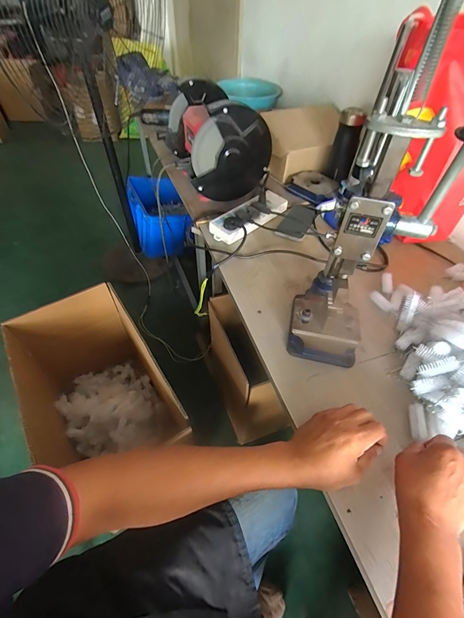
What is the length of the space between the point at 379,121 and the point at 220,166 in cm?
54.1

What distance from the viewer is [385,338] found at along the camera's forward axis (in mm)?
568

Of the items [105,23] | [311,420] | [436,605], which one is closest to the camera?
[436,605]

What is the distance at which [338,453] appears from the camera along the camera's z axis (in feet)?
1.211

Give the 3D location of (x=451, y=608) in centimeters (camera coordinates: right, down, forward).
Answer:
(19.0, 25.9, 25.8)

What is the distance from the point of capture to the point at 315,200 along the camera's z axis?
87.4cm

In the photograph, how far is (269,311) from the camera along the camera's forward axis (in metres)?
0.606

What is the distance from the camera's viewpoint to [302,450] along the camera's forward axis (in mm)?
388

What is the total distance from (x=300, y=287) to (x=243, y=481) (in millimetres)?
406

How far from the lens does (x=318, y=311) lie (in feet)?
1.811

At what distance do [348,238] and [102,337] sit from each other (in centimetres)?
97.9

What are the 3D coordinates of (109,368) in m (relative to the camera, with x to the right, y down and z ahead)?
(-0.507, 0.246, 1.234)

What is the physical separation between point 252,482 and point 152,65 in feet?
6.145

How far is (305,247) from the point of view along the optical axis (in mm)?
753

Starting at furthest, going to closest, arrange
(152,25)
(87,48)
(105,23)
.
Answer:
(152,25) → (87,48) → (105,23)

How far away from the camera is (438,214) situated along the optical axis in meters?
0.701

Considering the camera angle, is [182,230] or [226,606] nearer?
[226,606]

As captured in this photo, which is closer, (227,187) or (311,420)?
(311,420)

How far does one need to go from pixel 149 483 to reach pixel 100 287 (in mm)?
764

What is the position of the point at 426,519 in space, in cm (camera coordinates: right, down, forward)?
(20.2, 21.9, 31.0)

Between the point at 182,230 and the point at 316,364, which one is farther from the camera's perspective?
the point at 182,230

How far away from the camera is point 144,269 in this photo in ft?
5.657

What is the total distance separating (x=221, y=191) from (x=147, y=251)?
0.891 meters
